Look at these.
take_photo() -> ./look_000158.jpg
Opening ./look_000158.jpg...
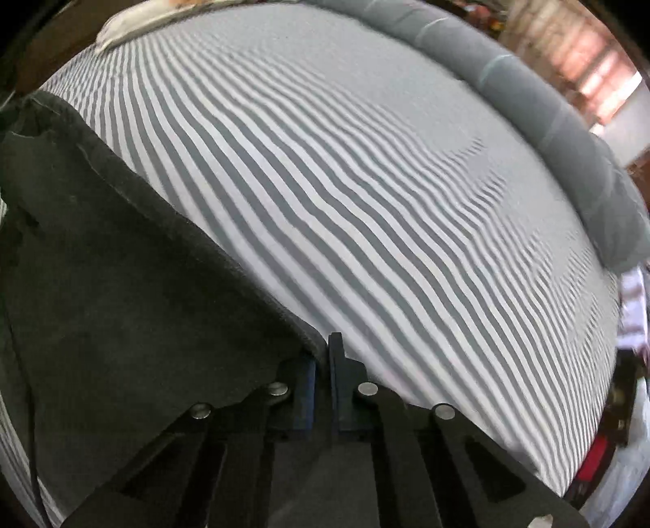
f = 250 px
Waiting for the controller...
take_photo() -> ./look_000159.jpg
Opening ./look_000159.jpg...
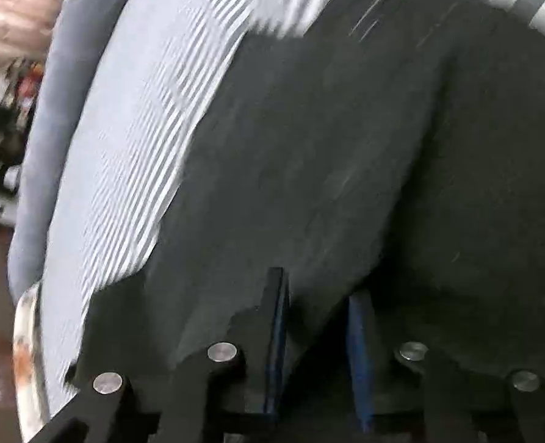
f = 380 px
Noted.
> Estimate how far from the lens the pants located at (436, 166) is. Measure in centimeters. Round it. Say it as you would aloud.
Nine centimetres.
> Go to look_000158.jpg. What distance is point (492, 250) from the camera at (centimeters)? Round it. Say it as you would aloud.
Twenty-two centimetres.
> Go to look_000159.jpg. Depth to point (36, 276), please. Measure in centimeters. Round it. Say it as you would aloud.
One hundred twenty-five centimetres.
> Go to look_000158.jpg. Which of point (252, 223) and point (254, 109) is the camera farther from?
Point (254, 109).
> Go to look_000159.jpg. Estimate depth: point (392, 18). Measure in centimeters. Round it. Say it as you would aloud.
Eleven centimetres.
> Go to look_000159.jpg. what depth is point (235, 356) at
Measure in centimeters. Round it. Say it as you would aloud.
Eight centimetres.
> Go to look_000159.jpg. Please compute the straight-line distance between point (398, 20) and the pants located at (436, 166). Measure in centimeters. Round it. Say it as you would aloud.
Five centimetres.
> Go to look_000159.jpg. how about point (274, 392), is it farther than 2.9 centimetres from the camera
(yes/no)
Yes.
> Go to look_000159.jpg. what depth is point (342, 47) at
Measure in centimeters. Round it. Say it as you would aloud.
Twelve centimetres.
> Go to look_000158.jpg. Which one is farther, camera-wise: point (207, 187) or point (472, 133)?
Point (472, 133).
